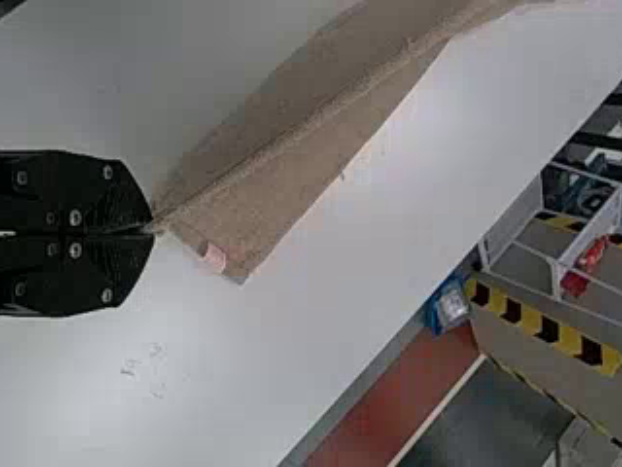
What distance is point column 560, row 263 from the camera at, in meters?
1.899 meters.
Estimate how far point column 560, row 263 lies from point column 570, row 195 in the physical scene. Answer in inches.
34.6 inches.
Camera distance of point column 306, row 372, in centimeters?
57.3 centimeters.
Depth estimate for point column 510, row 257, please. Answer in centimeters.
243.5 centimeters.
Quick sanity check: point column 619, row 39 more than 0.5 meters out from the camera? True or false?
True.
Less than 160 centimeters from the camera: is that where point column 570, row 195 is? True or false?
False.
